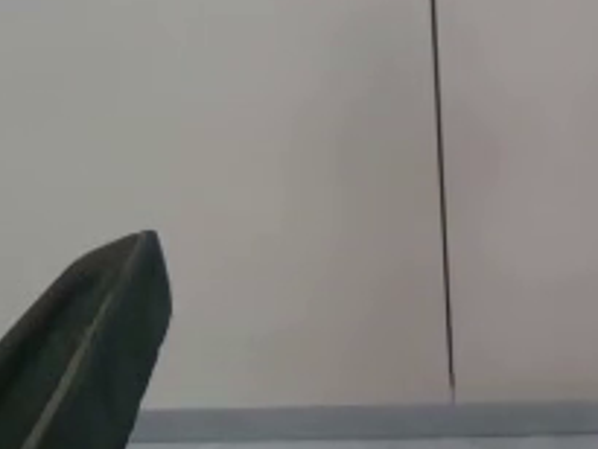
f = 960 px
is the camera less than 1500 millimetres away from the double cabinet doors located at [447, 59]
Yes
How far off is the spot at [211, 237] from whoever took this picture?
729 millimetres
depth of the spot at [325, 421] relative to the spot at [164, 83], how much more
286 millimetres
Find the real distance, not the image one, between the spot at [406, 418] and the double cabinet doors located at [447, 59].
425 millimetres
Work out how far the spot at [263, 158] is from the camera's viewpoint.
676 millimetres
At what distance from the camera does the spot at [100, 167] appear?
694 millimetres
